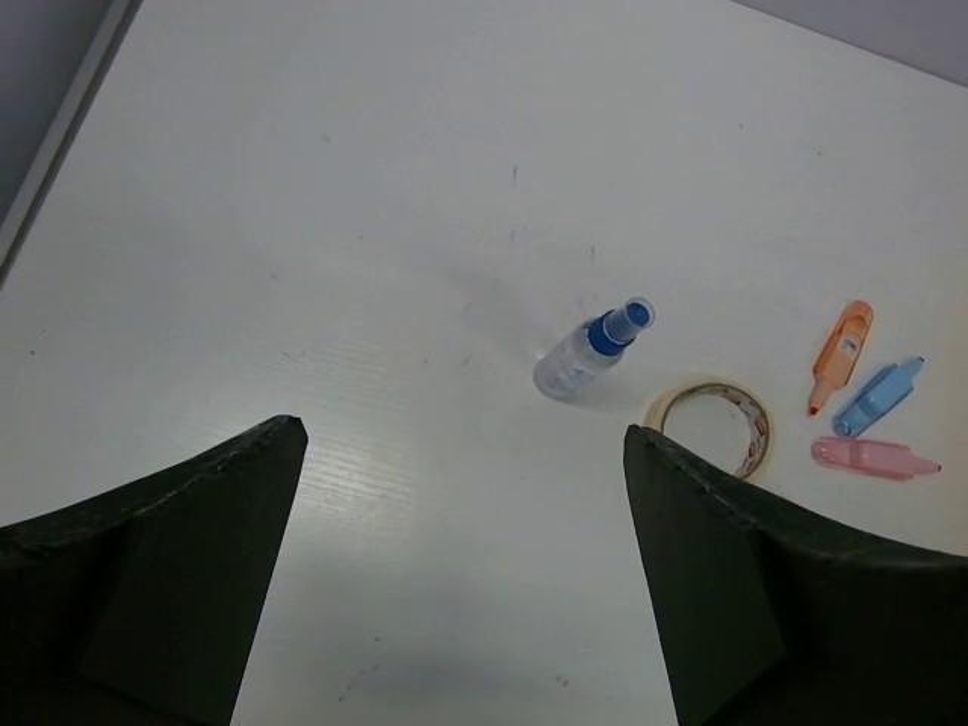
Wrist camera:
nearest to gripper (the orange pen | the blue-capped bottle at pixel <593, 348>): The blue-capped bottle
